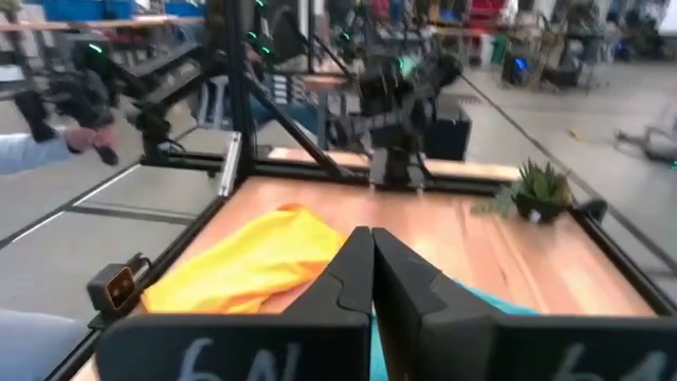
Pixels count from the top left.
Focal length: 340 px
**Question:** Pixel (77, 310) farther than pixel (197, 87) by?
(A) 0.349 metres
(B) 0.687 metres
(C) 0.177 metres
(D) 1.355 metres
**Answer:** A

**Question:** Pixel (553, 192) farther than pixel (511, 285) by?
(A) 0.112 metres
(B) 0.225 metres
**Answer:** A

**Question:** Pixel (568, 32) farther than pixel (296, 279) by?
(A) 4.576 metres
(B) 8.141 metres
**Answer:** A

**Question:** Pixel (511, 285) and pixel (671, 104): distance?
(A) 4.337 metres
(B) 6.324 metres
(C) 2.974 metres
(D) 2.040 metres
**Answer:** B

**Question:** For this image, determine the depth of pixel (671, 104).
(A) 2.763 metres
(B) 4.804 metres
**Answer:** B

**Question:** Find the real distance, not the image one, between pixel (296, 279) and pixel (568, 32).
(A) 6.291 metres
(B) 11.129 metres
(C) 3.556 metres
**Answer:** A

